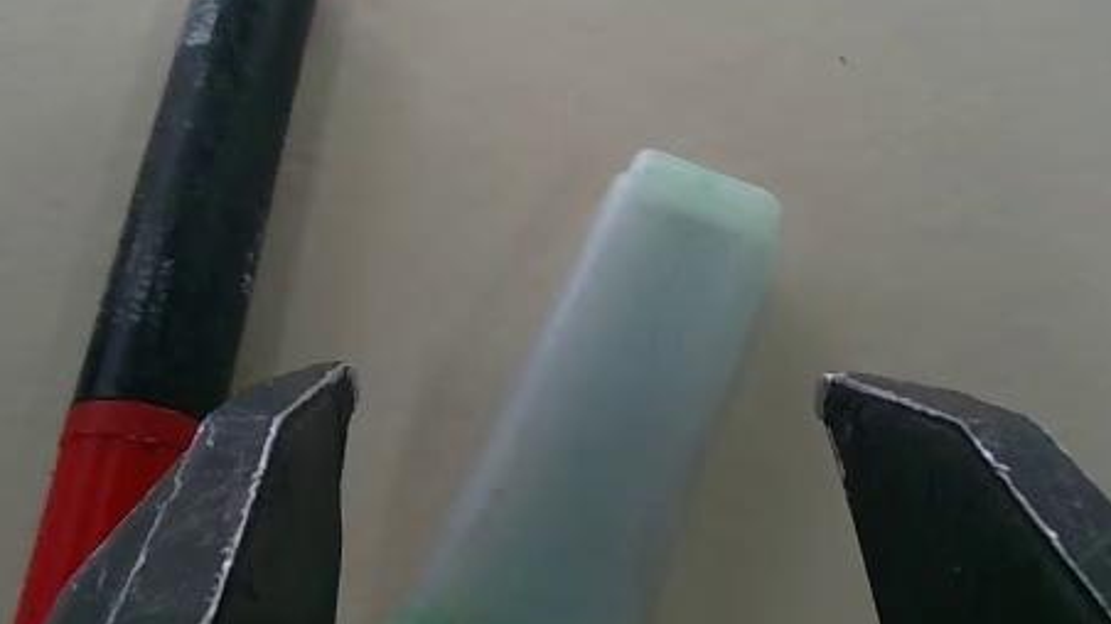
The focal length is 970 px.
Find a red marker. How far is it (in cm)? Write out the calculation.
Position in the image: (175, 298)
Opposite edges: (115, 262), (247, 301)
Span in the image = sqrt((247 - 115)**2 + (301 - 262)**2) = 138 px
True span ~ 1.6 cm
Depth = focal length * true span / span in the image = 970 * 1.6 / 138 = 11.2 cm
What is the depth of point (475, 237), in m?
0.133
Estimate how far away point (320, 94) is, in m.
0.142
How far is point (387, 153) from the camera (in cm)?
13.8
